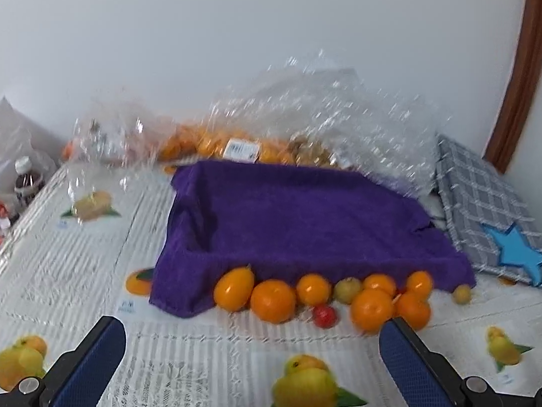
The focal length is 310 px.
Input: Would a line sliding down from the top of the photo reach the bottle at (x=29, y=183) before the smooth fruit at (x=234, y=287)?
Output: Yes.
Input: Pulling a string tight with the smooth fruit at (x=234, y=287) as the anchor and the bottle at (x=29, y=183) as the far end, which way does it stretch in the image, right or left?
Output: Left.
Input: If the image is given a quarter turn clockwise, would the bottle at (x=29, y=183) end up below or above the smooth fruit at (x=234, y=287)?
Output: Above.
